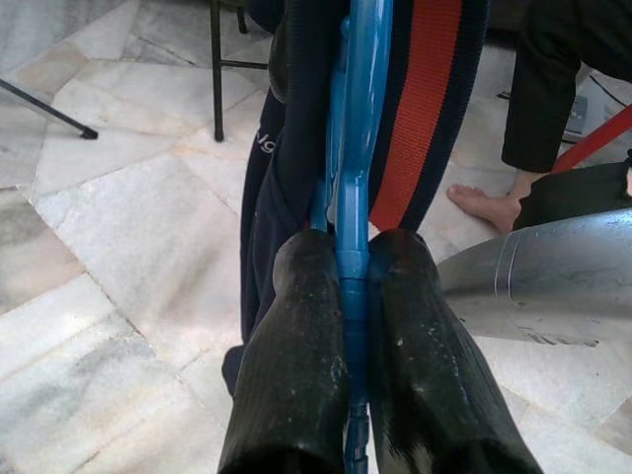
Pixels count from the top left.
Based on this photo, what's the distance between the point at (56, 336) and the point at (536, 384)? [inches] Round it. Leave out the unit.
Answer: 37
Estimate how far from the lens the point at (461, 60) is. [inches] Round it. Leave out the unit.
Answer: 4
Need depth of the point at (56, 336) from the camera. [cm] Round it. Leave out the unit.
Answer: 75
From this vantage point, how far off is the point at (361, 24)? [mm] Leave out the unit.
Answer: 80
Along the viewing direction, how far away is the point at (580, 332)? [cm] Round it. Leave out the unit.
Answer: 28
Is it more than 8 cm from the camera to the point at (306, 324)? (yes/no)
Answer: no
